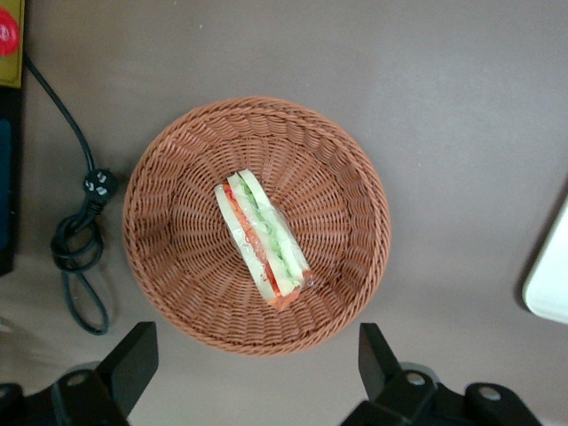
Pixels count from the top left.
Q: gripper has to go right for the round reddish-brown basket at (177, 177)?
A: no
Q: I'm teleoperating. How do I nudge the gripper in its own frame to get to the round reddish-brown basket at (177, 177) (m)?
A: 0.114m left, 0.059m up, 0.252m forward
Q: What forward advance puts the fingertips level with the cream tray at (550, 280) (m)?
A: about 0.254m
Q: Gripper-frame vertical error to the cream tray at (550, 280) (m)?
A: 0.070m down
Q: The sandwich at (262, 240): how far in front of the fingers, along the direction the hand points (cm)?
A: about 17.6cm
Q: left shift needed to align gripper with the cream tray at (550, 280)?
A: no
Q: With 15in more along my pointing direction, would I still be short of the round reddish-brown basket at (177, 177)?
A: no
